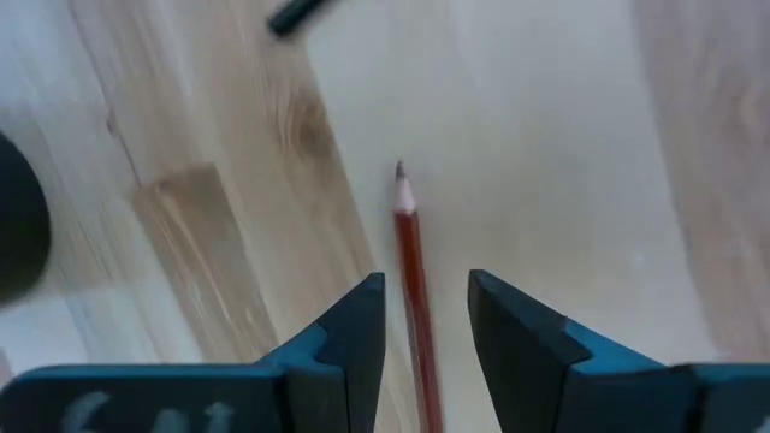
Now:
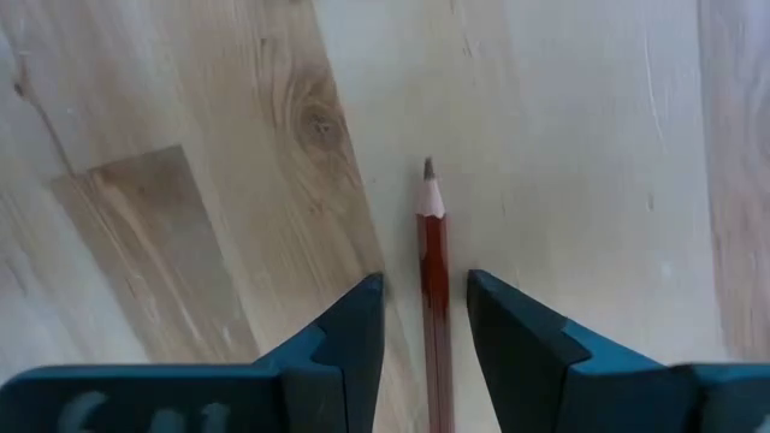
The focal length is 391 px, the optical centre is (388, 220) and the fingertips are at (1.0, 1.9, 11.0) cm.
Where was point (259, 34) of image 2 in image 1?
[267, 73]
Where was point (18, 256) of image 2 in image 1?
[108, 254]
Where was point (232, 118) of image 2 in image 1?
[249, 138]
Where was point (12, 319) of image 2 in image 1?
[105, 306]
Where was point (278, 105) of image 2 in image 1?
[282, 126]
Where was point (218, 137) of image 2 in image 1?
[239, 154]
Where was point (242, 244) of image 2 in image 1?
[260, 241]
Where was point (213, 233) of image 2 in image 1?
[239, 233]
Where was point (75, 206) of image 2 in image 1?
[143, 212]
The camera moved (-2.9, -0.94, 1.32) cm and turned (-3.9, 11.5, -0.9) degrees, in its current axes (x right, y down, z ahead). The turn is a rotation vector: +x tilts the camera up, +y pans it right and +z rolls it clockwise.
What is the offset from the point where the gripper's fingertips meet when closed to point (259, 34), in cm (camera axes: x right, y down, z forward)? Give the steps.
Same point in image 1: (267, 73)
Lens distortion: small
With the camera's turn undone = (267, 73) rotated by (3.9, -11.5, 0.9) degrees = (171, 24)
Shift in x = 171 - 259 = -88 px
Pixels from centre = 171 - 388 = -217 px
Depth = (focal length * move right - pixels from centre * move ahead) / shift = (391 * (-2.9) - (-217) * 1.32) / (-88) = (-1133.9 - (-286.44)) / (-88) = -847.46 / (-88) = 9.6 cm
Right of the camera = (x - centre x) * depth / focal length = (259 - 388) * 9.6 / 391 = -3.2 cm
Down from the camera = (y - centre y) * depth / focal length = (34 - 220) * 9.6 / 391 = -4.6 cm
Offset = (right, down, depth) - fingertips = (-3.2, -4.6, 9.6) - (1.0, 1.9, 11.0) = (-4.2, -6.5, -1.4) cm
Is that point where the fingertips would close? no
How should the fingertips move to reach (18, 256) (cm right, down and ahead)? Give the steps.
Same point in image 1: (108, 254)
Lens distortion: small
With the camera's turn undone = (108, 254) rotated by (3.9, -11.5, 0.9) degrees = (-32, 225)
Shift in x = -32 - 18 = -50 px
Pixels from centre = -32 - 388 = -420 px
Depth = (focal length * move right - pixels from centre * move ahead) / shift = (391 * (-2.9) - (-420) * 1.32) / (-50) = (-1133.9 - (-554.4)) / (-50) = -579.5 / (-50) = 11.6 cm
Right of the camera = (x - centre x) * depth / focal length = (18 - 388) * 11.6 / 391 = -11.0 cm
Down from the camera = (y - centre y) * depth / focal length = (256 - 220) * 11.6 / 391 = 1.1 cm
Offset = (right, down, depth) - fingertips = (-11.0, 1.1, 11.6) - (1.0, 1.9, 11.0) = (-12.0, -0.8, 0.6) cm
Is that point where the fingertips would close? no
